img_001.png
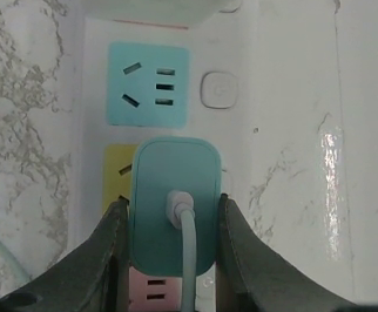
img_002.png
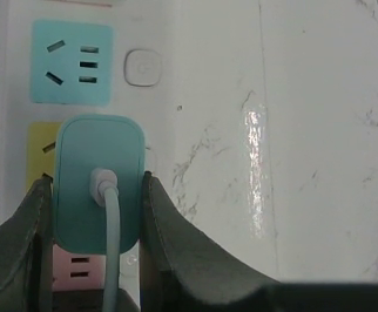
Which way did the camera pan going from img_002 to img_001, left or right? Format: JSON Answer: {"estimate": "left"}
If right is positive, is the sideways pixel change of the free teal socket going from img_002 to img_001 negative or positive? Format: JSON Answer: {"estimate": "positive"}
